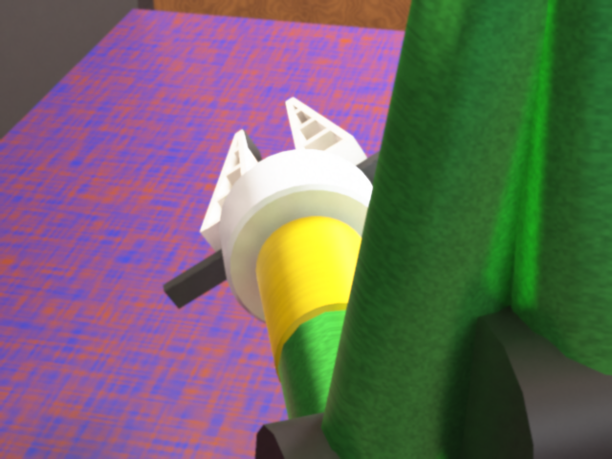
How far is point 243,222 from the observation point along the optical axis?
1.505 feet

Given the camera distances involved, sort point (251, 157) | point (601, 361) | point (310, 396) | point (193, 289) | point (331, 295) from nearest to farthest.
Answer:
point (601, 361)
point (310, 396)
point (331, 295)
point (193, 289)
point (251, 157)

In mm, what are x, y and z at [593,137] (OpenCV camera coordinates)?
(63, -20, 264)

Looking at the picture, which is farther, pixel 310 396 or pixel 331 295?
pixel 331 295

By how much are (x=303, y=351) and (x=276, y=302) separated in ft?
0.123

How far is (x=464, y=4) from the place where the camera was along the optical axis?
0.263 meters

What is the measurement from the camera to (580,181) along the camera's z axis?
0.881ft

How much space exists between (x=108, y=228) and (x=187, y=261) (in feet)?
0.212

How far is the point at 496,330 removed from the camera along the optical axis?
0.292m

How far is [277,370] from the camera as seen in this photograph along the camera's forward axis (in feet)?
1.352

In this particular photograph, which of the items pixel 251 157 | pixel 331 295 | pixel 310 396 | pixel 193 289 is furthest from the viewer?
pixel 251 157

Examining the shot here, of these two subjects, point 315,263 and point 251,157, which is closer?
point 315,263

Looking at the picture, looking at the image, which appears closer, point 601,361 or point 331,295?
point 601,361

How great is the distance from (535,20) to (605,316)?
0.231ft

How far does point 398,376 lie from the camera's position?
30.6 cm

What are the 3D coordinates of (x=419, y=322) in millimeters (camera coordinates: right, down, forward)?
(28, 23, 298)

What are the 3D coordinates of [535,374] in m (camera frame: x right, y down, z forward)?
(0.054, 0.034, 0.283)

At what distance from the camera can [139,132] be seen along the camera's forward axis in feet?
2.803

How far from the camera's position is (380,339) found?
0.305m

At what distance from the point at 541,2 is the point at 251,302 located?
0.789 ft

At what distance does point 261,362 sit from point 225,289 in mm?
73

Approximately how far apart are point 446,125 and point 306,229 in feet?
0.585

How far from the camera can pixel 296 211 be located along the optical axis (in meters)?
0.459
